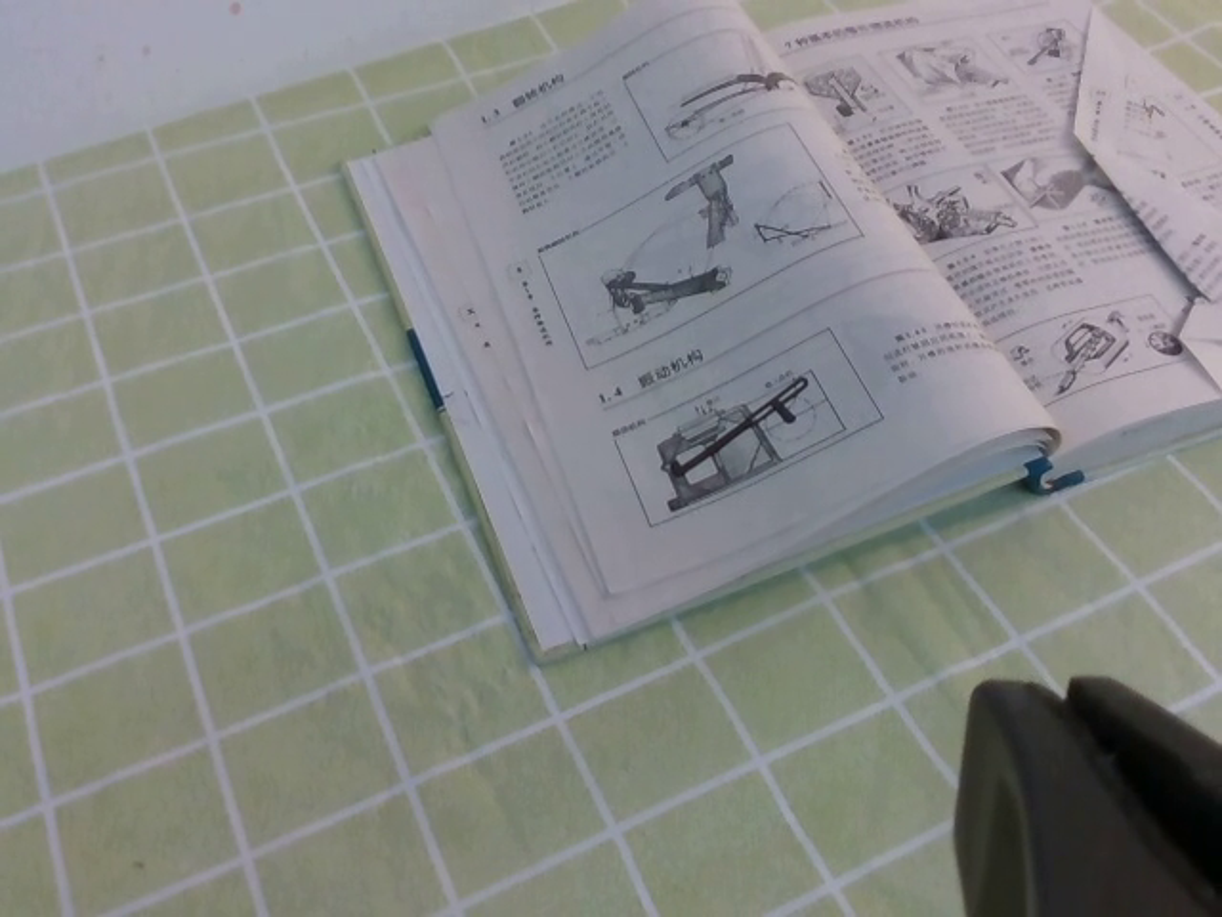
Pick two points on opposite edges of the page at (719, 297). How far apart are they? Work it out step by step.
Real span: about 15.8 cm
Endpoints: (536, 411), (881, 198)
Span in pixels = sqrt((881 - 536)^2 + (411 - 198)^2) = 405 px
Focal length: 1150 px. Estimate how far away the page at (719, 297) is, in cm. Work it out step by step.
Distance from the camera = focal length * real span / span in pixels = 1150 * 15.8 / 405 = 44.9 cm
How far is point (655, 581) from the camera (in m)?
0.39
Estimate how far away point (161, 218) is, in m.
0.51
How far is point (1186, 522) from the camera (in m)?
0.41
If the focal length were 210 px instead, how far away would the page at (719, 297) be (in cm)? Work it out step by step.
Distance from the camera = focal length * real span / span in pixels = 210 * 15.8 / 405 = 8.2 cm
